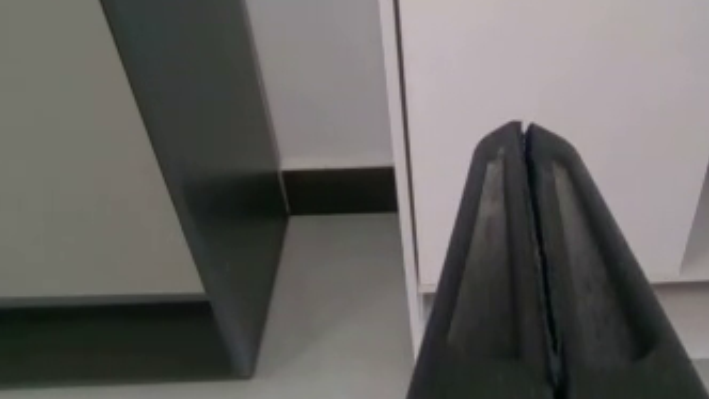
[request] Find the distance between point (73, 52) and the camera.
(A) 107.5 cm
(B) 227.5 cm
(C) 24.0 cm
(D) 50.8 cm
[reply] D
[request] Pick the nearer of point (233, 133) and point (618, 165).
(A) point (618, 165)
(B) point (233, 133)
[reply] A
[request] How much distance separates the camera from point (310, 201)?
(A) 52.1 cm
(B) 92.1 cm
[reply] B
[request] How far is it from point (233, 133) over to point (618, 165)?
(A) 18.7 cm
(B) 37.6 cm
[reply] B
[request] Which is the more distant of point (33, 58) and point (304, 169)?
(A) point (304, 169)
(B) point (33, 58)
[reply] A
